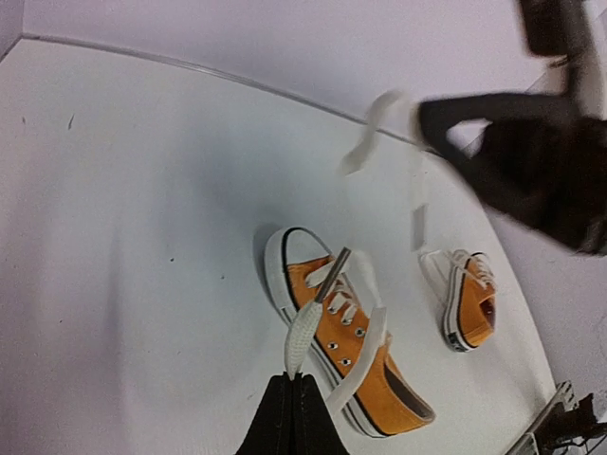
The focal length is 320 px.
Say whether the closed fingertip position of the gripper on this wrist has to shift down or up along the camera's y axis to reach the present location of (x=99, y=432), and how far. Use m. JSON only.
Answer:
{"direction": "down", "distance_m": 0.110}

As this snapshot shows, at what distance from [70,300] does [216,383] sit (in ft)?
0.49

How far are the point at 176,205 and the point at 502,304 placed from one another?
70.4cm

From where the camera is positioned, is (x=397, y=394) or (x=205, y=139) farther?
(x=205, y=139)

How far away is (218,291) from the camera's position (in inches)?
12.37

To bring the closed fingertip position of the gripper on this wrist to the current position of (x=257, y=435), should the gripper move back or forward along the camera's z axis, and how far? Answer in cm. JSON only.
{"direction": "back", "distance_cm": 3.3}

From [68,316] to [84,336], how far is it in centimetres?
2.3

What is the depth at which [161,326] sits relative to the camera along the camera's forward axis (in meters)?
0.26

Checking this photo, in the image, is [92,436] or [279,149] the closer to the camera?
[92,436]

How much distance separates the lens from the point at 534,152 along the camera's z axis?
0.370 feet

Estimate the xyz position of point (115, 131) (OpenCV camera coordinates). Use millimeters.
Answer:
(-230, -116, 359)

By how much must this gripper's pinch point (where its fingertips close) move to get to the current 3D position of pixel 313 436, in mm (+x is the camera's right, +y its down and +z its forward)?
(4, -5, -34)

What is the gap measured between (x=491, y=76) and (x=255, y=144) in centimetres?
66.1

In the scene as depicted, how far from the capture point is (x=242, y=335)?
0.981 feet

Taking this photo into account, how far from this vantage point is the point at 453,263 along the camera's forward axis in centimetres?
55.7

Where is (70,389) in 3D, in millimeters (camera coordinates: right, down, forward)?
(-176, 131, 187)

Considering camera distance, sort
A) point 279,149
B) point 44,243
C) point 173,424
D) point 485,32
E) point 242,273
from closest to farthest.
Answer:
point 173,424, point 44,243, point 242,273, point 279,149, point 485,32

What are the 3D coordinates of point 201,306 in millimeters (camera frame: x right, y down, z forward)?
(-90, 82, 294)

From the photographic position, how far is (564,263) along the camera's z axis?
61.5 cm

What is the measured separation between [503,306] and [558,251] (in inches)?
8.82

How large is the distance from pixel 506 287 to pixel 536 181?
74.6cm

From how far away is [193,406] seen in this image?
234 mm

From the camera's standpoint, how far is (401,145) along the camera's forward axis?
32.30 inches

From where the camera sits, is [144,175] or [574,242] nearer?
[574,242]

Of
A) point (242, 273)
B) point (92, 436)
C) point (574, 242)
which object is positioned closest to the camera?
point (574, 242)

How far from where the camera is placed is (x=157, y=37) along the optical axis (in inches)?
18.29

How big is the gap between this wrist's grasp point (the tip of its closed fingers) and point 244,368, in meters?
0.21
